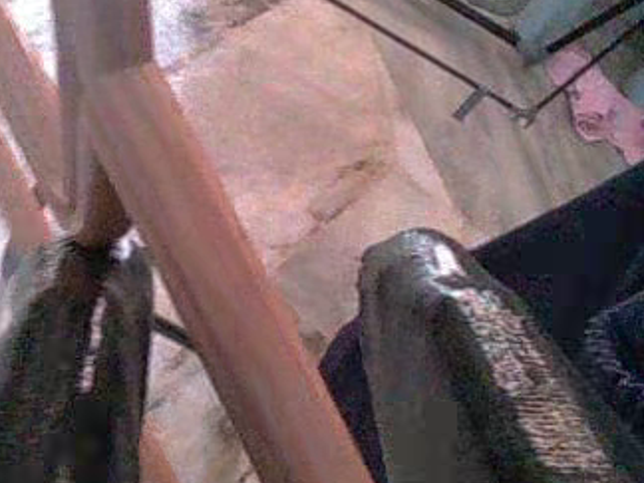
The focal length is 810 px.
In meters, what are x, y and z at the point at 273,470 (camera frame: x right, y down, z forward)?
(-0.005, 0.022, 0.079)

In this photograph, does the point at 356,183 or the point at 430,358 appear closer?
the point at 430,358

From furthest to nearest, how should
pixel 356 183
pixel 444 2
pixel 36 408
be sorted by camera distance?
pixel 444 2, pixel 356 183, pixel 36 408

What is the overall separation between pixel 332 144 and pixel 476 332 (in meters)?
1.054

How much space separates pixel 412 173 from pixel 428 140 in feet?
0.251

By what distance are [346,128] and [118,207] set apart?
3.526 ft

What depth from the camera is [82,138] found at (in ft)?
0.254

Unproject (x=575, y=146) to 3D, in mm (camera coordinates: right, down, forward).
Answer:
(408, -156, 1354)

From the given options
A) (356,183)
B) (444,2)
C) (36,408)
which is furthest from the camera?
(444,2)

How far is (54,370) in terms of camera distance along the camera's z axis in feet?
0.222

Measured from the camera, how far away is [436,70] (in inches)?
50.63

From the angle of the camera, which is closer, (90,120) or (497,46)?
(90,120)

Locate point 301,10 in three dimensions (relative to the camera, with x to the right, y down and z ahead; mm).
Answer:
(-33, -349, 1216)

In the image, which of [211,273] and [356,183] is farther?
[356,183]

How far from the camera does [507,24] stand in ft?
4.520

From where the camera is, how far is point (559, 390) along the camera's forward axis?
0.068 m

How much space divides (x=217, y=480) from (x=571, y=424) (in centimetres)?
81.1

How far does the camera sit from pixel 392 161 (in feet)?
3.786

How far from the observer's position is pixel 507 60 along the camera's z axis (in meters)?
1.355

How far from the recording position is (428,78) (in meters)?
1.271

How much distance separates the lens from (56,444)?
0.201ft

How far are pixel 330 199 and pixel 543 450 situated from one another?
1.012 meters
